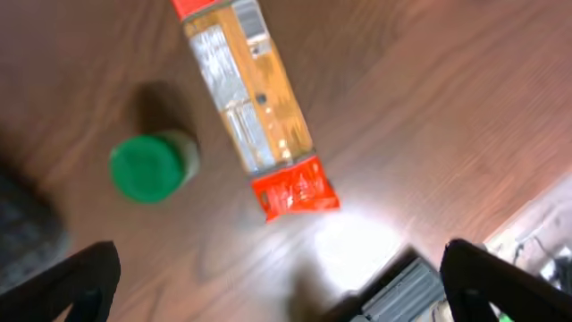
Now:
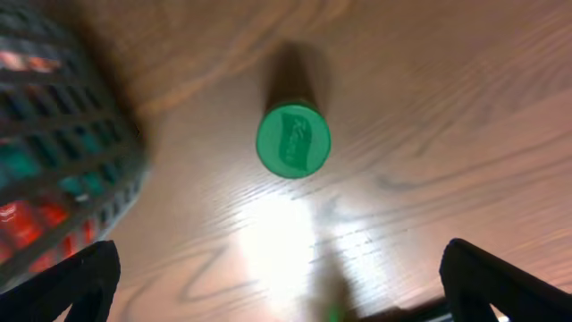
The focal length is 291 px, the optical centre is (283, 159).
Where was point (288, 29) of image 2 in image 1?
[136, 74]
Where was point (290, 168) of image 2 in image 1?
[151, 195]
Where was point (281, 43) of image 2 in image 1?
[135, 88]
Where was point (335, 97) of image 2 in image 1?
[199, 117]
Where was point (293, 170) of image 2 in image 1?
[154, 195]
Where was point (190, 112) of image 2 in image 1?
[84, 172]
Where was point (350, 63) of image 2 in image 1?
[200, 84]
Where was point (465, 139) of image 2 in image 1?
[330, 113]
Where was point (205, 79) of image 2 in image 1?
[85, 140]
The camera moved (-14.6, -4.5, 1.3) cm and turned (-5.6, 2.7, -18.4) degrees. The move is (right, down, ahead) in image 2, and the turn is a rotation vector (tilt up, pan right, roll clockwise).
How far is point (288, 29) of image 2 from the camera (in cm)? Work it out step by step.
Same point in image 1: (136, 74)
Lens distortion: small
Corrected for the turn = (136, 74) rotated by (5.6, -2.7, 18.4) degrees = (154, -8)
Disparity in x = 154 - 288 = -134 px
Pixels from centre = 154 - 283 = -129 px
Depth = (focal length · move right - pixels from centre · move ahead) / disparity = (291 · (-14.6) - (-129) · 1.3) / (-134) = (-4248.6 - (-167.7)) / (-134) = -4080.9 / (-134) = 30.5 cm
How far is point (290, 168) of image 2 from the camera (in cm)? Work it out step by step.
Same point in image 1: (151, 195)
Lens distortion: small
Corrected for the turn = (151, 195) rotated by (5.6, -2.7, 18.4) degrees = (134, 121)
Disparity in x = 134 - 290 = -156 px
Pixels from centre = 134 - 283 = -149 px
Depth = (focal length · move right - pixels from centre · move ahead) / disparity = (291 · (-14.6) - (-149) · 1.3) / (-156) = (-4248.6 - (-193.7)) / (-156) = -4054.9 / (-156) = 26.0 cm
